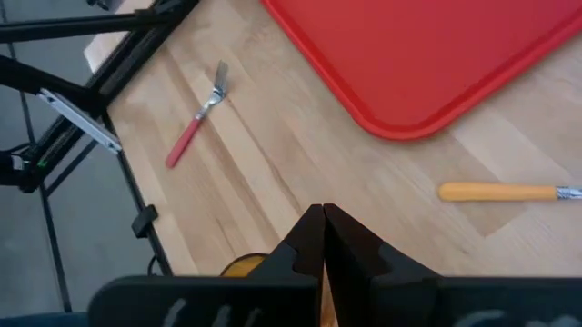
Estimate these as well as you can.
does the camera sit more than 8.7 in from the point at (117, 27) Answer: yes
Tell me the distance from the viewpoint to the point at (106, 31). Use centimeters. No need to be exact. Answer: Estimated at 48 cm.
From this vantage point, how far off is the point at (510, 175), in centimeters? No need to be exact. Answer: It's about 29 cm away.
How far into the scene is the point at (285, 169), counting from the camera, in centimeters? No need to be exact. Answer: Approximately 40 cm.
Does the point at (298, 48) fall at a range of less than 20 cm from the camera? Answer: no
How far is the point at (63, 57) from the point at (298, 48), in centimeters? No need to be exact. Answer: Looks like 261 cm.
